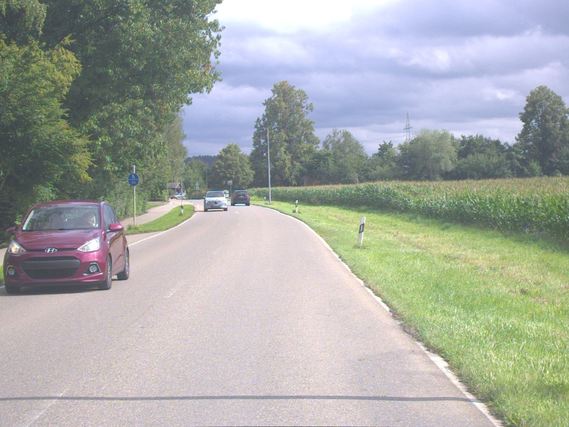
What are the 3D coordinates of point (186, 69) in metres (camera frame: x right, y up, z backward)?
(-5.04, 7.32, -62.45)

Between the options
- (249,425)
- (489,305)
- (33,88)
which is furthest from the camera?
(33,88)

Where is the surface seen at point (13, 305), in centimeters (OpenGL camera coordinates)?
(-381, -129, -1712)

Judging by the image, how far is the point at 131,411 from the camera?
8.54 metres

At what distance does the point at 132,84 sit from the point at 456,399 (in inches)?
2213

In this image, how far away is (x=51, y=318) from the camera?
50.3ft

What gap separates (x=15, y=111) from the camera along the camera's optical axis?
157 feet

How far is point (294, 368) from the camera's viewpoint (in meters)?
10.5

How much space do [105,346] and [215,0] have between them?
155ft

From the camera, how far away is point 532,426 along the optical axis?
772 cm

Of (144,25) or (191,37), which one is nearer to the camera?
(144,25)

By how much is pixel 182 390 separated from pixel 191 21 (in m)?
49.9

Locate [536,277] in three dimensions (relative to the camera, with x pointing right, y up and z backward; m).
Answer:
(4.80, -1.20, -23.27)

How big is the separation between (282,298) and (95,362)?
6914 mm

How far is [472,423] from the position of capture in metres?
8.12

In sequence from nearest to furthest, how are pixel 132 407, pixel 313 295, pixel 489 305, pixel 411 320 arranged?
pixel 132 407 < pixel 411 320 < pixel 489 305 < pixel 313 295

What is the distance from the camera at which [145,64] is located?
187 feet

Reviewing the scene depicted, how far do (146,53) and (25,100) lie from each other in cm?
1106

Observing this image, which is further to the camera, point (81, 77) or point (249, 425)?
point (81, 77)

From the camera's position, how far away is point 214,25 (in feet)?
197

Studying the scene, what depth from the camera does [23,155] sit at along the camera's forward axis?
48770mm

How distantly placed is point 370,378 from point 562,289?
11271mm

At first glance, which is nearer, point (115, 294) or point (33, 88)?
point (115, 294)
